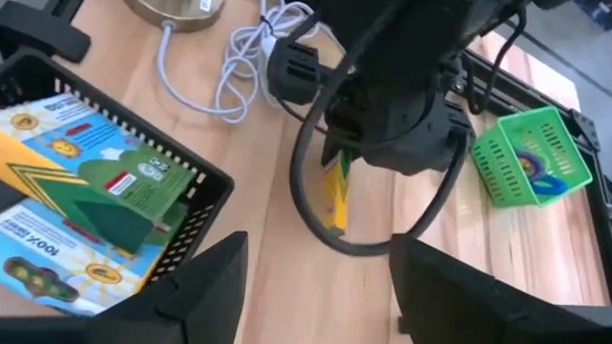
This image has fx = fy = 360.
Could you check if the black tray @ (179, 222) is closer to the camera than 20 in?
Options: No | Yes
-> Yes
Looking at this photo, what's the depth of point (598, 106)?
Options: 32.0 in | 108.9 in | 59.1 in
-> 108.9 in
What is the distance between the camera and point (553, 261)?
Options: 56.5 in | 11.2 in | 32.9 in | 19.2 in
-> 19.2 in
Point (138, 308) from the black tray @ (179, 222), distance?
Options: 5.3 in | 2.6 in | 3.7 in | 7.7 in
-> 7.7 in
Need depth of point (138, 308) from the camera.
Options: 1.3 in | 2.3 in
-> 2.3 in
Looking at this photo, what's the depth of point (108, 172)?
Options: 7.6 in | 4.6 in
-> 7.6 in
How much farther away does point (280, 203) sit than point (448, 150)?
Options: 1.7 in | 2.8 in | 7.7 in | 4.6 in
-> 2.8 in
